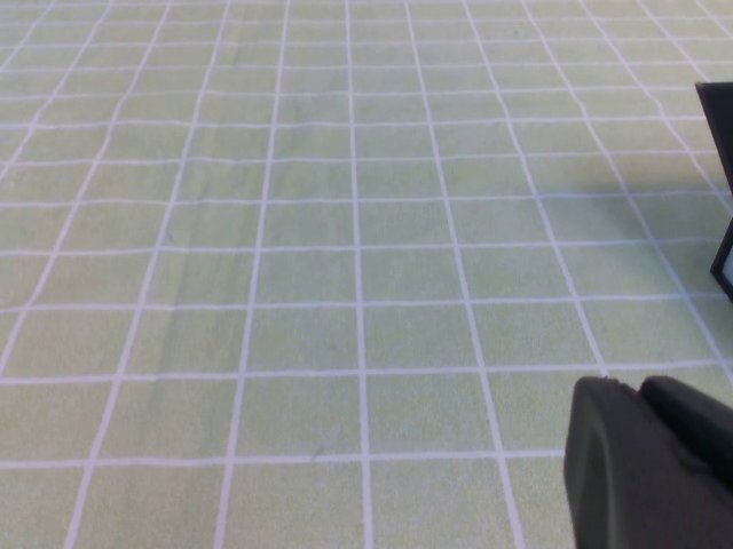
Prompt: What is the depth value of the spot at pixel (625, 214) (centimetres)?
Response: 36.4

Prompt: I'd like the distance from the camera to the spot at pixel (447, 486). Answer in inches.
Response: 9.6

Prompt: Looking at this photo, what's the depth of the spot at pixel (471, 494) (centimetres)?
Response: 24.2

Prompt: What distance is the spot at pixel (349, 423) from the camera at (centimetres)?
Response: 26.4

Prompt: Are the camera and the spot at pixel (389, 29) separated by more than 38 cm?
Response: Yes.

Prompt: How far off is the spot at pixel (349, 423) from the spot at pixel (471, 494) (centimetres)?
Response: 5.2

